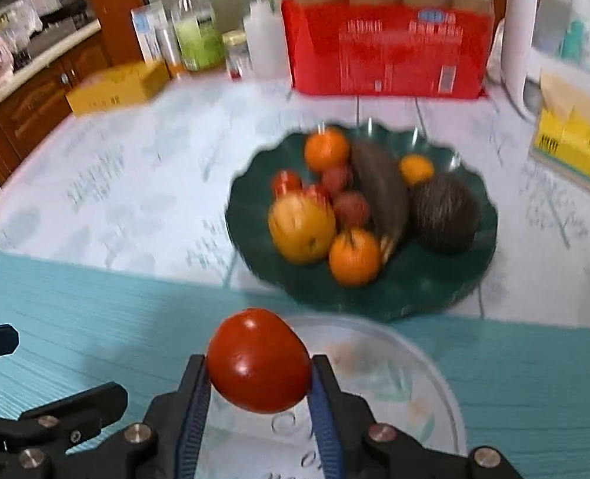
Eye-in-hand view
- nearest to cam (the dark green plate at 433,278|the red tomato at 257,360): red tomato
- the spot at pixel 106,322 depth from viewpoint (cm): 27
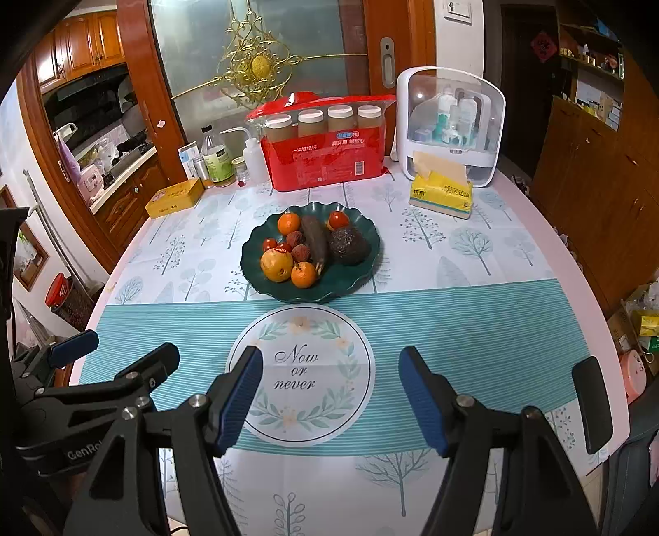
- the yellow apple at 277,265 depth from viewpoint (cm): 37
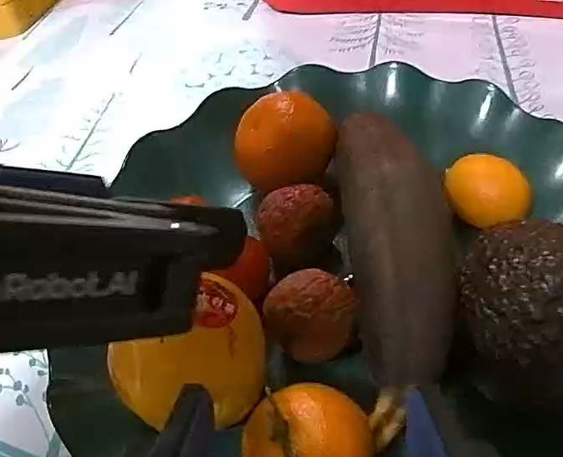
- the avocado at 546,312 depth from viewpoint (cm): 12
